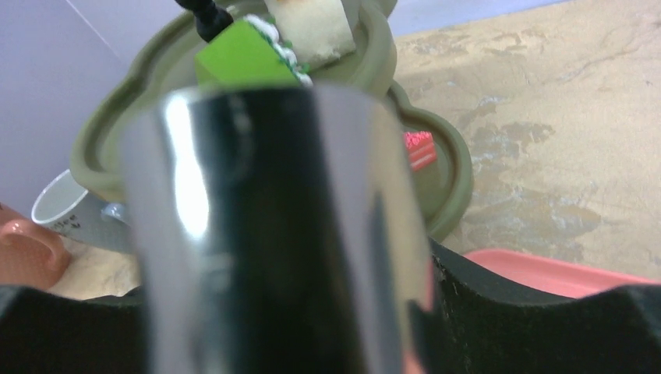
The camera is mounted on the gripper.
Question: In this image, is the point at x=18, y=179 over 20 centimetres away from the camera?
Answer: Yes

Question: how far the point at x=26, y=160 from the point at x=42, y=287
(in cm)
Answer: 22.8

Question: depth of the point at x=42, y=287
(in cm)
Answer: 36.5

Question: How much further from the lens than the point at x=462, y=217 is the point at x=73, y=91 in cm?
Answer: 29.1

